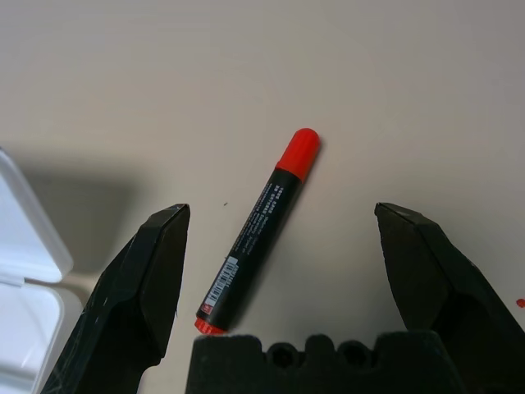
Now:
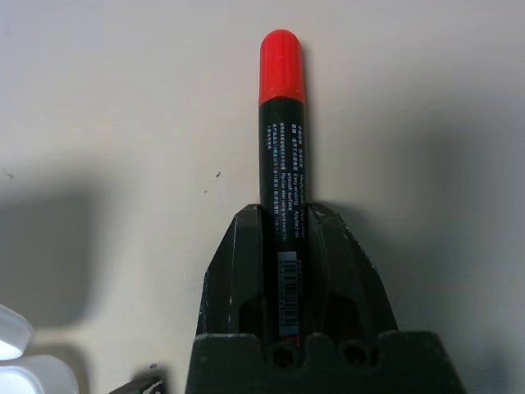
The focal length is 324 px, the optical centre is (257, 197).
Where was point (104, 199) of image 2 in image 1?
[140, 195]
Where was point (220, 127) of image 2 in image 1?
[234, 170]
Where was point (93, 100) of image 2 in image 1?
[153, 124]
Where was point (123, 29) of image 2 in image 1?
[189, 81]
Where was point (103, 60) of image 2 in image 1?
[169, 98]
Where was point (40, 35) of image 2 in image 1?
[130, 67]
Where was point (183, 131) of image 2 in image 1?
[208, 165]
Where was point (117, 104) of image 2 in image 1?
[169, 132]
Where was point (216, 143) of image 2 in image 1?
[229, 180]
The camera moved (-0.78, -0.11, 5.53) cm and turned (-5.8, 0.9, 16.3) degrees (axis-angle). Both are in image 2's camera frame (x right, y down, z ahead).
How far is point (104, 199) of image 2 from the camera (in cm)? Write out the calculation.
In image 1: (140, 195)
Lens distortion: small
Corrected for the turn = (140, 195) rotated by (5.8, -0.9, -16.3) degrees = (134, 196)
Parallax in x = 134 − 104 = 30 px
Pixels from centre = 134 − 257 = -123 px
Depth = (focal length × move right − pixels from centre × move ahead) / parallax = (324 × (-0.78) − (-123) × 5.53) / 30 = (-252.72 − (-680.19)) / 30 = 427.47 / 30 = 14.2 cm
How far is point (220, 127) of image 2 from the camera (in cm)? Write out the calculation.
In image 1: (234, 170)
Lens distortion: small
Corrected for the turn = (234, 170) rotated by (5.8, -0.9, -16.3) degrees = (217, 145)
Parallax in y = 145 − 127 = 18 px
Pixels from centre = 145 − 197 = -52 px
Depth = (focal length × move down − pixels from centre × move ahead) / parallax = (324 × (-0.11) − (-52) × 5.53) / 18 = (-35.64 − (-287.56)) / 18 = 251.92 / 18 = 14.0 cm
